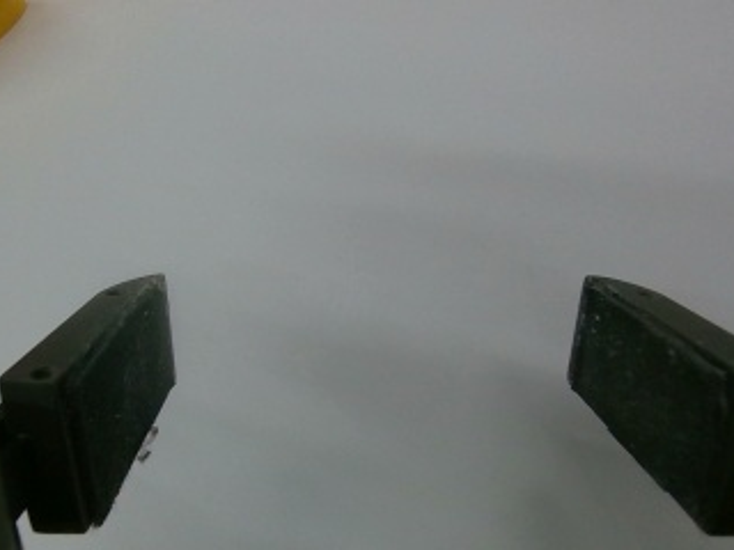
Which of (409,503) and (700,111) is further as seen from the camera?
(700,111)

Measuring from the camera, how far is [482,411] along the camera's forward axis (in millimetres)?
120

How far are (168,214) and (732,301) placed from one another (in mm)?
160

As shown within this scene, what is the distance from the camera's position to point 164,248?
15.4cm

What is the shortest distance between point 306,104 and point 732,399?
0.150 meters

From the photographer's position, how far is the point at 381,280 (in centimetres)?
13.9

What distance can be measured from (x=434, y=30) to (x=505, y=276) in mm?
103

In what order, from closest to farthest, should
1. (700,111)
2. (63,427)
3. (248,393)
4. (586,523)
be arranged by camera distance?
1. (63,427)
2. (586,523)
3. (248,393)
4. (700,111)

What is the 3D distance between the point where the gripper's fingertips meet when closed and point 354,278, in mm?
29

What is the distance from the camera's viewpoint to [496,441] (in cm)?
11.6

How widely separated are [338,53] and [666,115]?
11.0 centimetres

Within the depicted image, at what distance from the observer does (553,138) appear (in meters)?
0.154

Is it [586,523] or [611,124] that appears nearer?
[586,523]

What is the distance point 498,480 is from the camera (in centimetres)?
11.3

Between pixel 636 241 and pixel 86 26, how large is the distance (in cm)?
24.8

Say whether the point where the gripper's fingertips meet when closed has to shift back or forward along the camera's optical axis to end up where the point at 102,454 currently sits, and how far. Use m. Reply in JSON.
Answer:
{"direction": "back", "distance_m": 0.044}

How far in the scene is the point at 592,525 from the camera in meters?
0.107

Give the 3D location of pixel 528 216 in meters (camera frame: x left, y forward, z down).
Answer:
(-0.045, 0.143, -0.016)

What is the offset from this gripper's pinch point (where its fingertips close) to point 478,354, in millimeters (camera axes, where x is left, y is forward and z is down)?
(-27, 13, 13)

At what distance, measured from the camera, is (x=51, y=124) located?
0.636 feet

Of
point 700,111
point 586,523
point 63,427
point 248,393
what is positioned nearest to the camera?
point 63,427

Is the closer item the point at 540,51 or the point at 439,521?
the point at 439,521

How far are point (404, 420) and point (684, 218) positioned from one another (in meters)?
0.091

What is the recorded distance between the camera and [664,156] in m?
0.146

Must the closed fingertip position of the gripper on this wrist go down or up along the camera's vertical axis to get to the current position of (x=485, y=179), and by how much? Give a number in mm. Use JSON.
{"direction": "up", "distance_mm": 35}

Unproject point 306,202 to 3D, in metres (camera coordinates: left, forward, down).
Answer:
(0.019, 0.155, -0.023)

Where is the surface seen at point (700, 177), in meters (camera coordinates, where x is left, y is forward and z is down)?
(-0.091, 0.142, -0.027)
